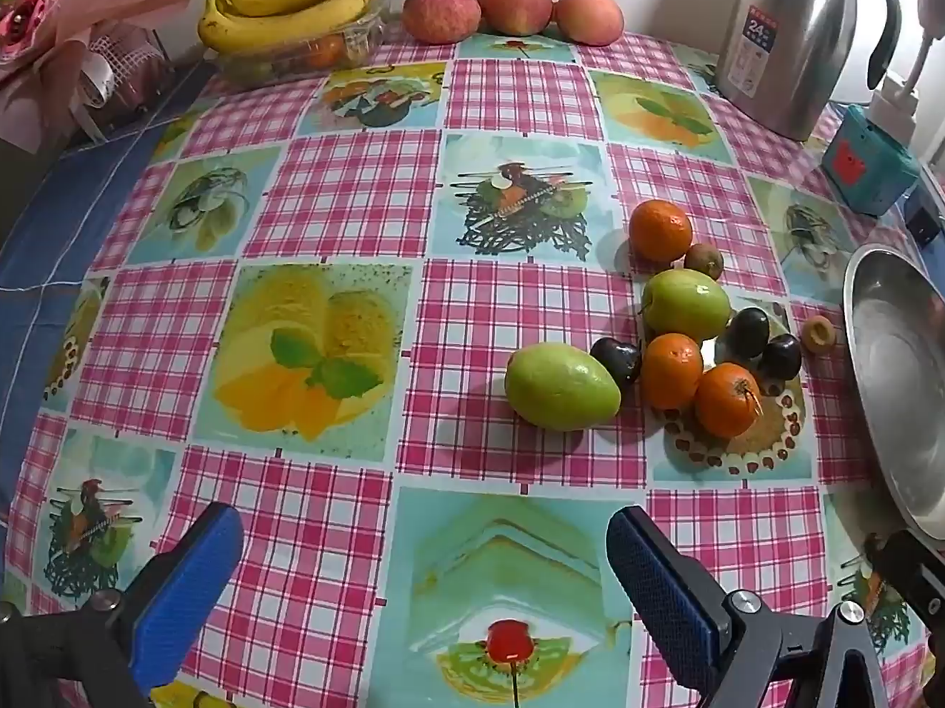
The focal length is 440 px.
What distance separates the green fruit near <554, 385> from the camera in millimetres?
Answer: approximately 180 mm
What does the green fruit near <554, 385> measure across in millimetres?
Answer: approximately 37 mm
